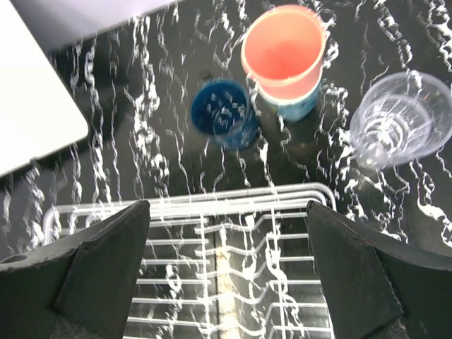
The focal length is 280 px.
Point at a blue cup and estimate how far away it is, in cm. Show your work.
Pixel: (222, 111)
Opposite edges: (198, 91), (256, 135)
Size in the image = √((256 − 198)² + (135 − 91)²) = 73 px
Physical size ≈ 11.0 cm
Depth = focal length × physical size ÷ size in the image = 280 × 11.0 ÷ 73 = 42.2 cm
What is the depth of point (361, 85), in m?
0.413
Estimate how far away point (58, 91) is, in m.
0.493
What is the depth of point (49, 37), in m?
0.598
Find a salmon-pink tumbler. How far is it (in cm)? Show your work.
Pixel: (283, 47)
Opposite edges: (243, 44), (322, 57)
Size in the image = √((322 − 243)² + (57 − 44)²) = 80 px
Physical size ≈ 8.6 cm
Depth = focal length × physical size ÷ size in the image = 280 × 8.6 ÷ 80 = 30.1 cm
